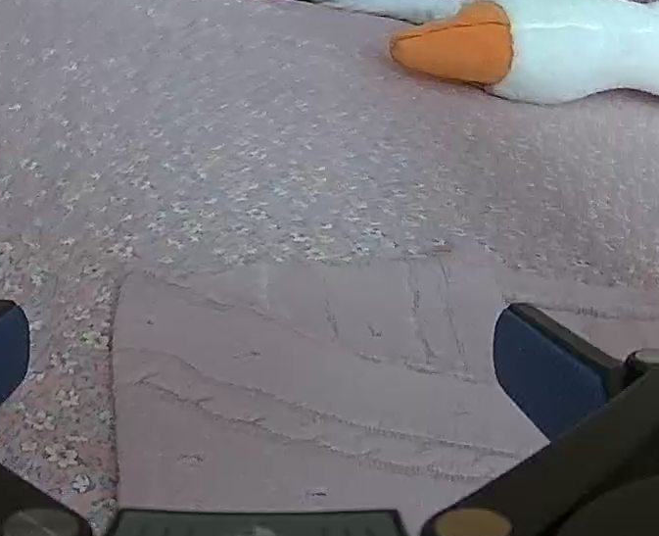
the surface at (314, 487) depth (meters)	0.272
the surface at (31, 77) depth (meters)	0.517
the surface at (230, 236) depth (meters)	0.410
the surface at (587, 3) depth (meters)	0.713
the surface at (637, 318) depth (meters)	0.426
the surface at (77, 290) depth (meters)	0.339
